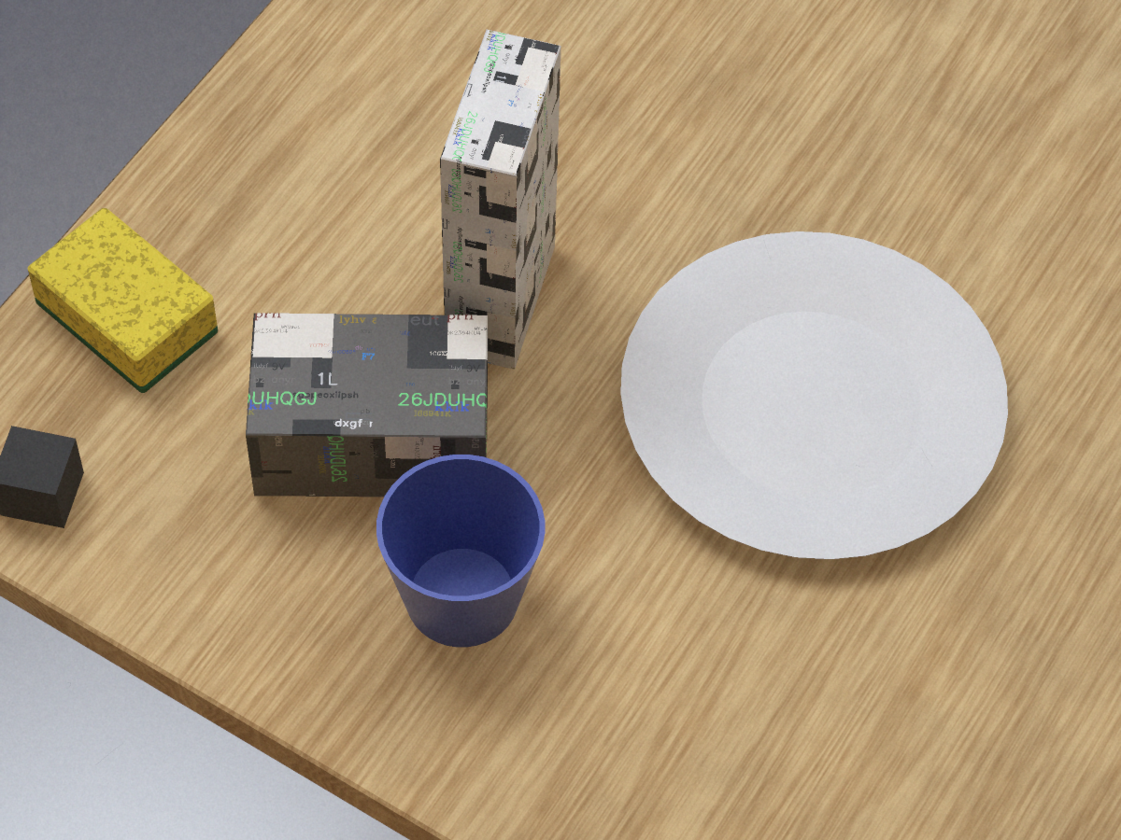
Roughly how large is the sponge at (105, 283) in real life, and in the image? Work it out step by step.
Real size ≈ 10.0 cm
Opposite edges: (58, 243), (189, 355)
Size in the image = √((189 - 58)² + (355 - 243)²) = 172 px
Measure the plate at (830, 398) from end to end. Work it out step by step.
Real size ≈ 21.9 cm
Opposite edges: (624, 357), (1004, 433)
Size in the image = √((1004 - 624)² + (433 - 357)²) = 388 px
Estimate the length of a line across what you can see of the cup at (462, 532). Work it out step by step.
Real size ≈ 10.2 cm
Opposite edges: (429, 459), (506, 628)
Size in the image = √((506 - 429)² + (628 - 459)²) = 186 px
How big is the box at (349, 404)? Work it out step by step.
Real size ≈ 13.0 cm
Opposite edges: (248, 404), (487, 406)
Size in the image = √((487 - 248)² + (406 - 404)²) = 239 px
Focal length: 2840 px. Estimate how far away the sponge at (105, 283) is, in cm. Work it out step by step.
Depth = focal length · real size / size in the image = 2840 · 10.0 / 172 = 165.1 cm
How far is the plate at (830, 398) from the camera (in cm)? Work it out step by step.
Depth = focal length · real size / size in the image = 2840 · 21.9 / 388 = 160.3 cm
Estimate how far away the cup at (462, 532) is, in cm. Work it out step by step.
Depth = focal length · real size / size in the image = 2840 · 10.2 / 186 = 155.7 cm
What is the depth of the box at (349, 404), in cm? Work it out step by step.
Depth = focal length · real size / size in the image = 2840 · 13.0 / 239 = 154.5 cm
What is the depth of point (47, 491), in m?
1.554
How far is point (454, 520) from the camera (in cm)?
155.9
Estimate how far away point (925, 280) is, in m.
1.663
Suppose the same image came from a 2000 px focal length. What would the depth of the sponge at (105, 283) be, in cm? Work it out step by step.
Depth = focal length · real size / size in the image = 2000 · 10.0 / 172 = 116.3 cm
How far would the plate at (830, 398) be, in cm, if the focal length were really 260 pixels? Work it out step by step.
Depth = focal length · real size / size in the image = 260 · 21.9 / 388 = 14.7 cm
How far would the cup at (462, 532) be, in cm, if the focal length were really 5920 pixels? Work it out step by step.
Depth = focal length · real size / size in the image = 5920 · 10.2 / 186 = 324.6 cm
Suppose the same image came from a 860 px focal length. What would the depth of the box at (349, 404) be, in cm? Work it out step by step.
Depth = focal length · real size / size in the image = 860 · 13.0 / 239 = 46.8 cm
